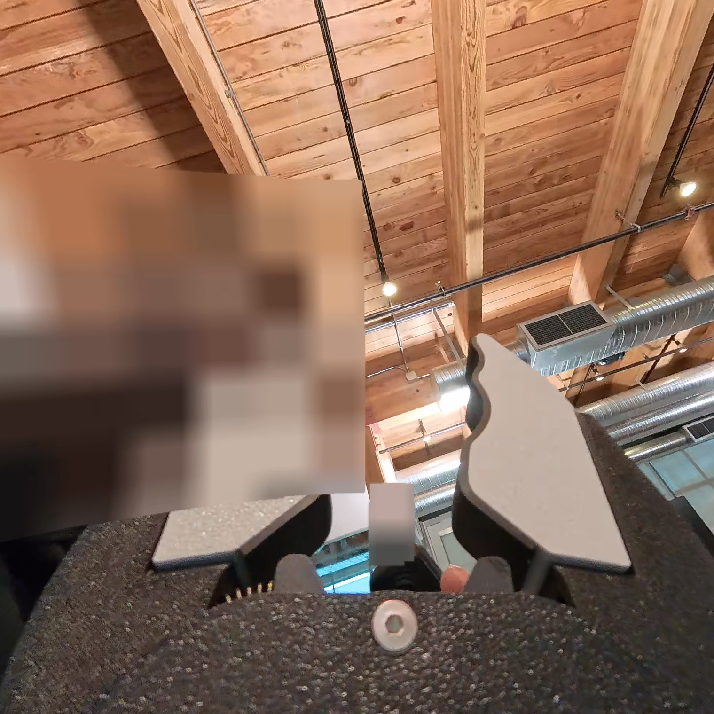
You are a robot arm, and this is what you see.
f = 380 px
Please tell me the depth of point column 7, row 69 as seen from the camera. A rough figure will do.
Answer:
about 189 centimetres
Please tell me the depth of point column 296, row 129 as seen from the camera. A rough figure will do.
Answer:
about 223 centimetres
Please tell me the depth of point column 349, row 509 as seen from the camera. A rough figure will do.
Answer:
about 462 centimetres
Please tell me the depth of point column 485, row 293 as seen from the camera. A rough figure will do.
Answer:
about 349 centimetres
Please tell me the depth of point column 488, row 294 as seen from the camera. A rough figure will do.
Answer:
about 349 centimetres
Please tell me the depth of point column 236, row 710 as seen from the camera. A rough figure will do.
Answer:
about 4 centimetres
